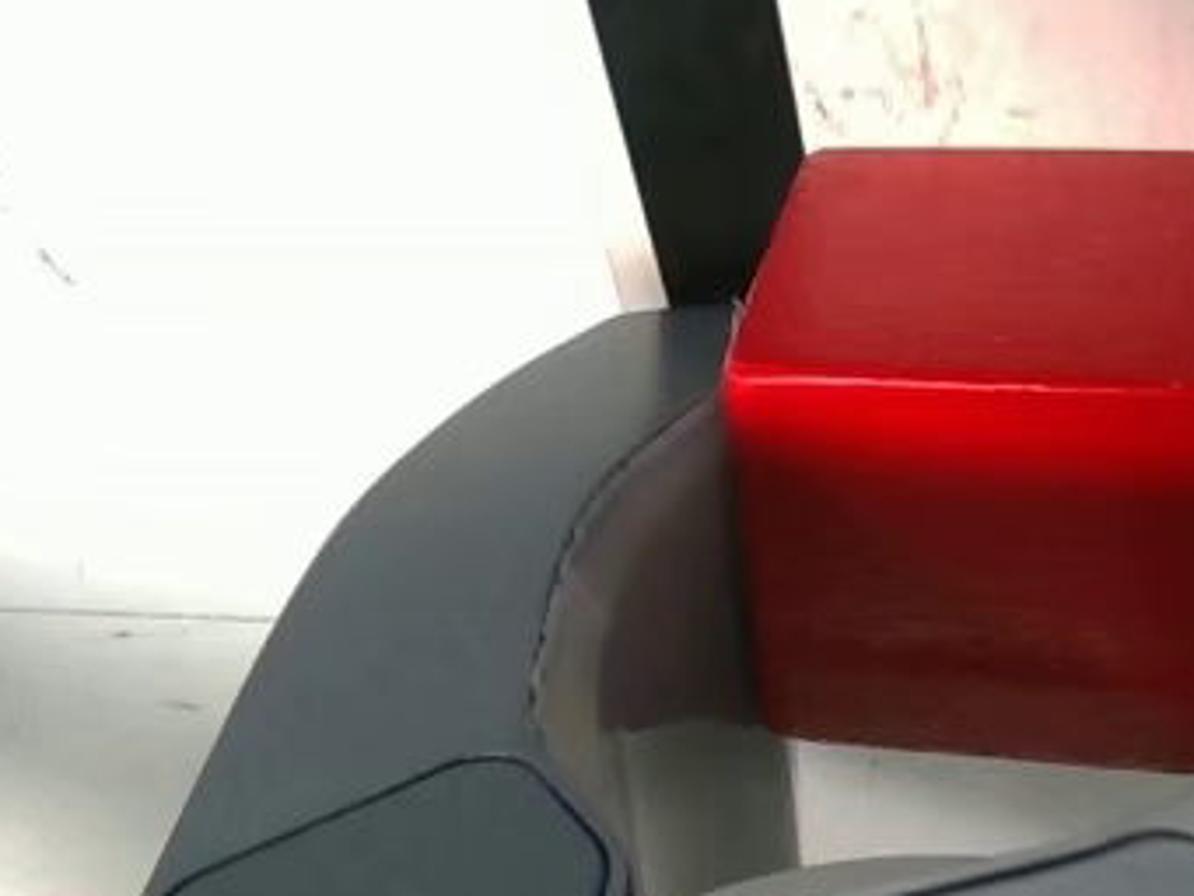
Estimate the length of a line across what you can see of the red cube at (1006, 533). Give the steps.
Real size ≈ 5.4 cm
Edge pixels: (1006, 152), (1006, 754)
Size in pixels = 754 - 152 = 602 px
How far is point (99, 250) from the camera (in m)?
0.162
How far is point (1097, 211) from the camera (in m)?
0.115
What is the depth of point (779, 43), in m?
0.127
